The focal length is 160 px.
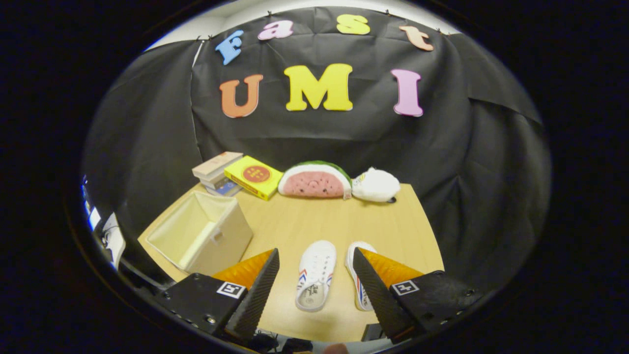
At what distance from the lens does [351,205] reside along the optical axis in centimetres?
59.4

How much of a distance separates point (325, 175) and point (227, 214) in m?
0.394

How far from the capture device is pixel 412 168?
0.806 metres

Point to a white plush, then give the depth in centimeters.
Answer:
[376, 186], 57.3 centimeters

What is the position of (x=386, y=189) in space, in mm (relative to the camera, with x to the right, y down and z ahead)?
(256, 40, 564)

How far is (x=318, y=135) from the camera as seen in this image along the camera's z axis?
0.825 metres

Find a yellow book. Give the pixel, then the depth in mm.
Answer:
(253, 176), 669 mm

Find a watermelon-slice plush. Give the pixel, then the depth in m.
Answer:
[315, 181], 0.621 m

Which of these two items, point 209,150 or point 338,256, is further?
point 209,150

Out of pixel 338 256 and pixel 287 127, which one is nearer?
pixel 338 256

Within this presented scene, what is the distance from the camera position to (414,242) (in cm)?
39.9

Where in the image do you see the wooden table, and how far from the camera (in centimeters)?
(315, 221), 52.0 centimeters

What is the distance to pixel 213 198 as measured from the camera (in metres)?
0.390

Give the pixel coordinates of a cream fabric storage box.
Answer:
(206, 233)

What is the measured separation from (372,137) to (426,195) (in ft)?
1.864

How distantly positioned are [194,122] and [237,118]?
441 mm

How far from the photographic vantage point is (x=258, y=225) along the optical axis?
494 millimetres

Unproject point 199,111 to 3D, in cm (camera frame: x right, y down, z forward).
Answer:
(-91.7, -60.6, 82.8)

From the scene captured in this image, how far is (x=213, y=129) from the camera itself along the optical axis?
89.5 centimetres

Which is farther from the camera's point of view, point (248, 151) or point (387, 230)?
point (248, 151)

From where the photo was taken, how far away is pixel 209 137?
930 mm

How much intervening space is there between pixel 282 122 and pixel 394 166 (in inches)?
27.33
